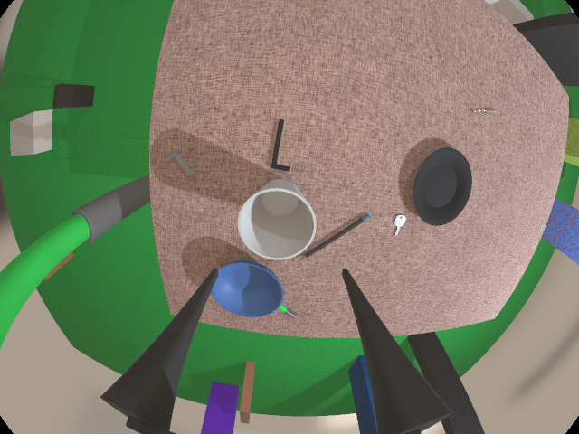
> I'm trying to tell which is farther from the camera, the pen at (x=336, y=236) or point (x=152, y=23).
point (x=152, y=23)
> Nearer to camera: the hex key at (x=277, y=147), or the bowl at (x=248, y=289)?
hex key
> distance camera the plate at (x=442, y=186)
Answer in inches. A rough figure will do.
13
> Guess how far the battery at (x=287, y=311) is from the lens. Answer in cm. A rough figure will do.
43
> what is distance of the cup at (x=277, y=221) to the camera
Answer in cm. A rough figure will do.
34
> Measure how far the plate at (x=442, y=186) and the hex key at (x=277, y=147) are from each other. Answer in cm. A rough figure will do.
31
